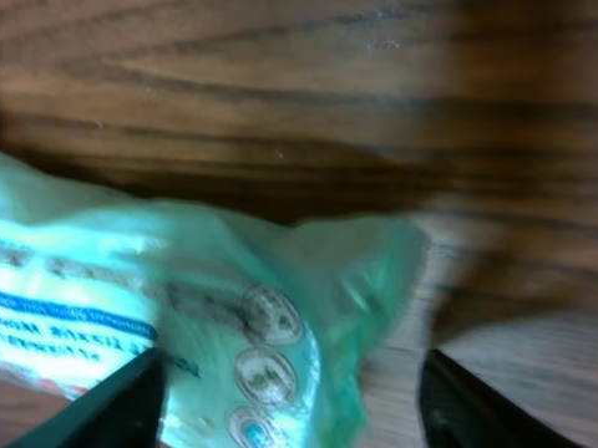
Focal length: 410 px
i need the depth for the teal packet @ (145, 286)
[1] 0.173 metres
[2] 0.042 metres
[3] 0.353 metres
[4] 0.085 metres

4

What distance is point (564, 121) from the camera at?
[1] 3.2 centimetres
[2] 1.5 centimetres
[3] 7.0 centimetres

3

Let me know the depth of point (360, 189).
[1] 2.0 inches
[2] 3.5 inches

2

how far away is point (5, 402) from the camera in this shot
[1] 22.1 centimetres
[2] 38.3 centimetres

1

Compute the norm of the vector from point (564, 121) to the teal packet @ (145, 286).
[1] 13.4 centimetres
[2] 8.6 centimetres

2

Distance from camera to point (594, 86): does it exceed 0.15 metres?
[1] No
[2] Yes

1

